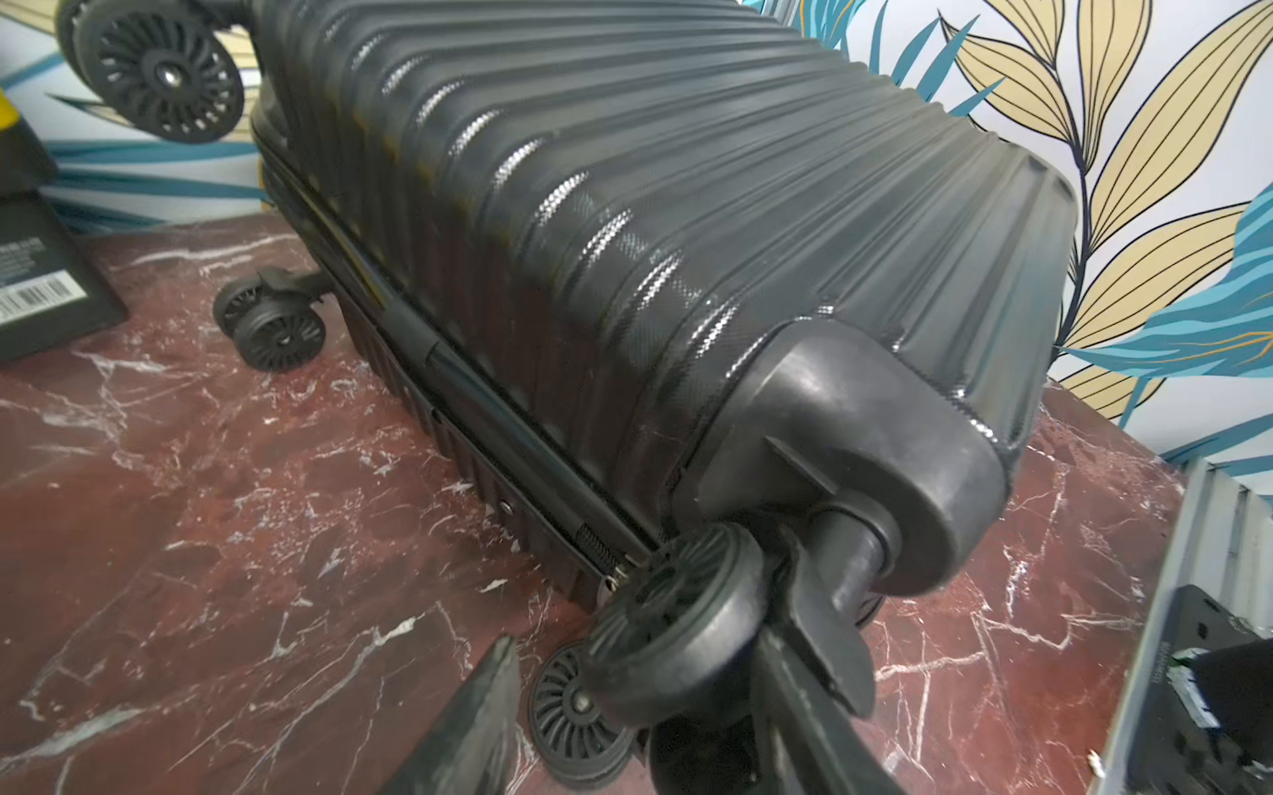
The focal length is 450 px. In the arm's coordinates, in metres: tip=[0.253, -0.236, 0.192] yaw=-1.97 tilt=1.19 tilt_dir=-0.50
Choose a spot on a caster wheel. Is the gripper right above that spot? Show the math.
Caster wheel: pixel (681, 633)
Where the gripper would land: (635, 648)
Error right in the picture ≈ 0.007 m
Error up in the picture ≈ 0.001 m
Picture right, in the arm's axes = (cos(yaw), sin(yaw)) = (cos(-1.97), sin(-1.97)) = (-0.389, -0.921)
Picture up, in the arm's axes = (-sin(yaw), cos(yaw)) = (0.921, -0.389)
Move = error right × picture right + error up × picture up = 0.007 × (-0.389, -0.921) + 0.001 × (0.921, -0.389) = (-0.002, -0.007) m
New position = tip + move = (0.253, -0.236) + (-0.002, -0.007) = (0.251, -0.243) m
Length of the move = √((-0.002)² + (-0.007)²) = 0.007 m
Lined up (within 0.02 m)? 0.007 < 0.02, so yes
